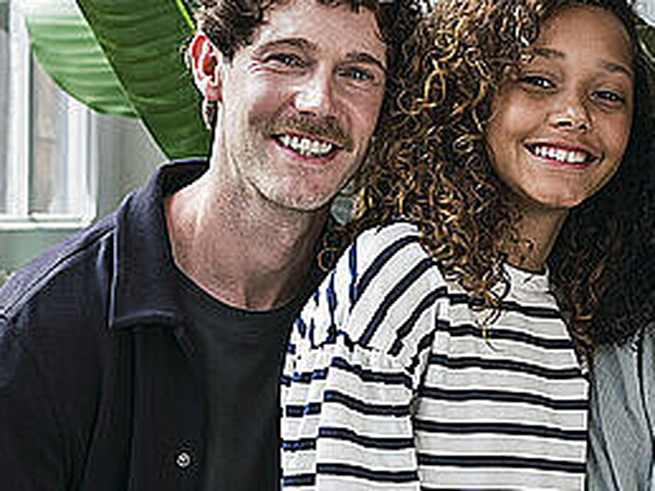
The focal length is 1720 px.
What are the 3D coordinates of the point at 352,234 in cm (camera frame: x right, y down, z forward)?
(3, -1, 174)

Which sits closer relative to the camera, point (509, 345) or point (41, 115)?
point (509, 345)

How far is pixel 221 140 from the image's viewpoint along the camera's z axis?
170cm

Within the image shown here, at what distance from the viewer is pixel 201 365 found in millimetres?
1686

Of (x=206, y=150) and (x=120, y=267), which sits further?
(x=206, y=150)

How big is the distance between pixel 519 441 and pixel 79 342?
1.39 ft

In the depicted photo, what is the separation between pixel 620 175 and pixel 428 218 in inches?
11.0

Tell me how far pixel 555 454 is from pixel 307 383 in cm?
26

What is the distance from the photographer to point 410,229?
1.65 metres

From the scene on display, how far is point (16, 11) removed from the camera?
241 centimetres

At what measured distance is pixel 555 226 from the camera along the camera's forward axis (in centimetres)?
174

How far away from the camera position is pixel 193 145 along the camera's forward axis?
213 centimetres

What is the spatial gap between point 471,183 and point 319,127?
0.53ft

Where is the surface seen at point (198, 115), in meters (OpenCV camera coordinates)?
(-0.16, -0.16, 2.11)

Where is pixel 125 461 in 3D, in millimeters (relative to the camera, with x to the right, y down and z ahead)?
(-192, 205, 1668)

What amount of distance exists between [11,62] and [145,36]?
0.43m

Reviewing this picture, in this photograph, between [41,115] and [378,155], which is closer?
[378,155]

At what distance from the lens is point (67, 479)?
1.65m

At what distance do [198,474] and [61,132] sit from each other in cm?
105

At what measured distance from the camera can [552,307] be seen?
5.65 feet

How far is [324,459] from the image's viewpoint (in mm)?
1537
